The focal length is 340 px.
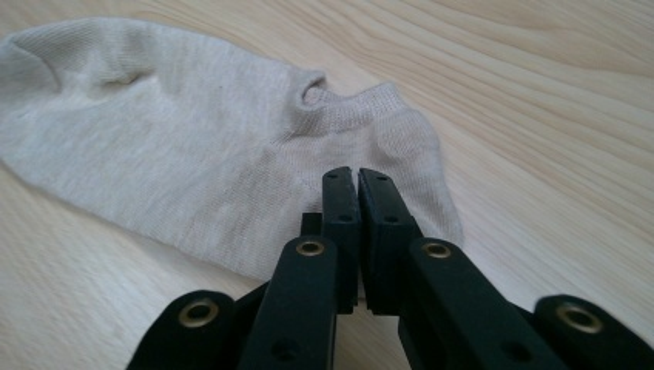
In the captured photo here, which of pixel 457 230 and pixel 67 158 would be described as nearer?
pixel 457 230

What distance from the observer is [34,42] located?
12.3 cm

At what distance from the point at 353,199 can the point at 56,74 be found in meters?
0.12

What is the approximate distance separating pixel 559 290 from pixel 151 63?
0.545ft

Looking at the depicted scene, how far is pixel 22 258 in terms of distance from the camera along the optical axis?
109 millimetres

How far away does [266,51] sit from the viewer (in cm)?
14.9

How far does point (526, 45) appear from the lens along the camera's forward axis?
0.15m

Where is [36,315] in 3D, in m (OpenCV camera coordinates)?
(-0.089, 0.040, 0.102)

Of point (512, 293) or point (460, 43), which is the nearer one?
point (512, 293)

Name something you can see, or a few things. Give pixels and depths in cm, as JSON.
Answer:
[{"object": "sock", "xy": [193, 145], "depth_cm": 11.3}]

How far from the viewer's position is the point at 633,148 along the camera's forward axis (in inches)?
5.02

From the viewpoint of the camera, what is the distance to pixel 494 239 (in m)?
0.11

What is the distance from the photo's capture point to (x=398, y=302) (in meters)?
0.08

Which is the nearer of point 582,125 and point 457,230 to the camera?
point 457,230

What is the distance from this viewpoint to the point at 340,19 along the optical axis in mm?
159

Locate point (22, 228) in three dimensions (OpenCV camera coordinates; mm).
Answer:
(-103, 15, 113)

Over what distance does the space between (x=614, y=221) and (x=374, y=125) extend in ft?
0.29

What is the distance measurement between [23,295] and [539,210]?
0.562 feet
